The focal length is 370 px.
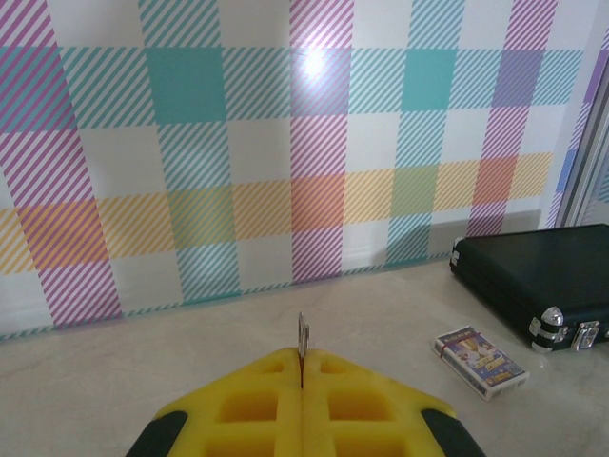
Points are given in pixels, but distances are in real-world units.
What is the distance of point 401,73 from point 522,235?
0.324 meters

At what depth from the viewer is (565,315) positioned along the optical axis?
426 mm

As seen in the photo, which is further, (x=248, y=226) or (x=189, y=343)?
(x=248, y=226)

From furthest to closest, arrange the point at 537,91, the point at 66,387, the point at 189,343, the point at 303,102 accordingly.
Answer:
the point at 537,91 > the point at 303,102 > the point at 189,343 > the point at 66,387

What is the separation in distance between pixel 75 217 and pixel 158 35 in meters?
0.246

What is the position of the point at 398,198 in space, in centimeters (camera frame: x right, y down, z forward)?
(16.7, -5.3, 62.9)

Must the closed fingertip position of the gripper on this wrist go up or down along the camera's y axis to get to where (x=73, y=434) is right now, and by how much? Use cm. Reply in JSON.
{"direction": "down", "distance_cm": 16.3}

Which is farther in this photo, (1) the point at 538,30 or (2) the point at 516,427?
(1) the point at 538,30

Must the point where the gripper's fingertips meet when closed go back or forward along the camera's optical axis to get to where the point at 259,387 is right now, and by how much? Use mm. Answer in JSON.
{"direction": "back", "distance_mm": 21}

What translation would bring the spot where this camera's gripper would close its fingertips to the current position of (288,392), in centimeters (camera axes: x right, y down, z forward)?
(-0.3, -0.5, -2.3)

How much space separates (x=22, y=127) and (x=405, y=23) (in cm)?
50.1

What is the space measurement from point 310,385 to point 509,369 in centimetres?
42.8

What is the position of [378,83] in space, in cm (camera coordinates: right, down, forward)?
(11.4, -21.1, 53.6)

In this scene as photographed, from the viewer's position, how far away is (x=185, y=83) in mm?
455

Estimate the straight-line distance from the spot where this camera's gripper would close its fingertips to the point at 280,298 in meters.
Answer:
0.473

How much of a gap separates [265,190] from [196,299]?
200 millimetres

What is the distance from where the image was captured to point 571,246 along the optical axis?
0.570m

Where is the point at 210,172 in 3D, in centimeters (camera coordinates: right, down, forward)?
(-12.0, -7.7, 50.9)

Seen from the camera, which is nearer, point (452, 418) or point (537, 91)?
point (452, 418)

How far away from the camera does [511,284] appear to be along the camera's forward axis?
483mm

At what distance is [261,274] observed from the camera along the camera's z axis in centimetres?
59.9

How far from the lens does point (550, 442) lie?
13.91 inches

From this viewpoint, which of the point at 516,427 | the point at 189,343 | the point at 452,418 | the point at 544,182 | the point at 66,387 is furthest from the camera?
the point at 544,182

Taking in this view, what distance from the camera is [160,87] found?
448 millimetres

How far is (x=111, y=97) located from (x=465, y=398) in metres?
0.523

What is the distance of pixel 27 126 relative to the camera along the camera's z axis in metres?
0.420

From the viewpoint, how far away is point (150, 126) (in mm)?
461
